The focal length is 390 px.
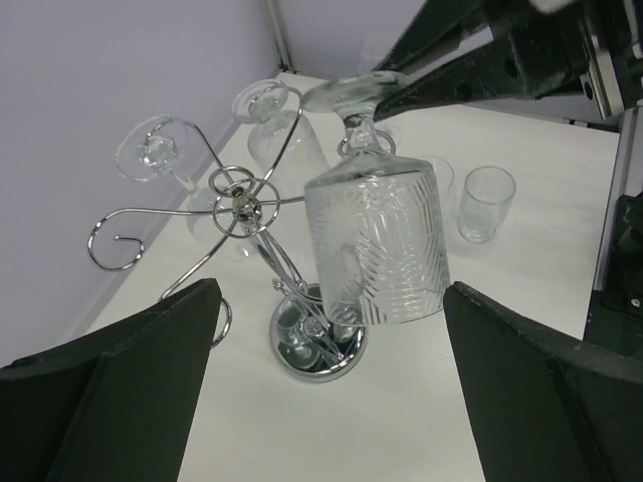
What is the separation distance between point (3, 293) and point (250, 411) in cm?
38.6

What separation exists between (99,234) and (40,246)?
0.312ft

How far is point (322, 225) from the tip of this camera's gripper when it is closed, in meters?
0.04

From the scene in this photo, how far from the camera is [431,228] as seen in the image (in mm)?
186

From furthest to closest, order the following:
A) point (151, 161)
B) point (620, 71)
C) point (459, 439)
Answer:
1. point (459, 439)
2. point (151, 161)
3. point (620, 71)

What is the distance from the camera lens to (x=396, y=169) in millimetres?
178

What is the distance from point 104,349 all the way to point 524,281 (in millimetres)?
598

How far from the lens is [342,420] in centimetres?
51.9

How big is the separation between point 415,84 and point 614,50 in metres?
0.08

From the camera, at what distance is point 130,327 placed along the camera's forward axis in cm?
9.6

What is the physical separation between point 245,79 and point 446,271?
81.5 centimetres

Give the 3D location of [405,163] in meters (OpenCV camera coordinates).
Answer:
(0.037, -0.037, 0.183)

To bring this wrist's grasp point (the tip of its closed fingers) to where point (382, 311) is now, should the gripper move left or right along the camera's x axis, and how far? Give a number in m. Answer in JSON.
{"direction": "right", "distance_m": 0.024}

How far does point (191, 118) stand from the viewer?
765 millimetres

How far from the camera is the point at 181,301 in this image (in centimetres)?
11.8

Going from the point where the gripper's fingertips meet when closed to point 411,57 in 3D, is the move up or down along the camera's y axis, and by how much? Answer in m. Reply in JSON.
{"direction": "up", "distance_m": 0.098}

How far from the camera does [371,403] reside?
20.63 inches

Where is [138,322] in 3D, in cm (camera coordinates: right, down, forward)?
(-4.8, 2.1, 10.0)

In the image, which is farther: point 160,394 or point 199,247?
point 199,247

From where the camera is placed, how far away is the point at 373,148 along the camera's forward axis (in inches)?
7.73

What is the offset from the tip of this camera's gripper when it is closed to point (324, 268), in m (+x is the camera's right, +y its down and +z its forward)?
(-0.002, -0.006, 0.040)

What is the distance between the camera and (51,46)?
51.1 cm

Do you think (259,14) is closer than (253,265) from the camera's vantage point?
No

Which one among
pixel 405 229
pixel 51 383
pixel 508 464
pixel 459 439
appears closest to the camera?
pixel 51 383

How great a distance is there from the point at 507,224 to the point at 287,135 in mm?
436

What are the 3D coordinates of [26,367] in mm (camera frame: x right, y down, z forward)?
(-54, 23, 70)

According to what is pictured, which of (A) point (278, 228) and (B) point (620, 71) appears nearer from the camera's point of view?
(B) point (620, 71)
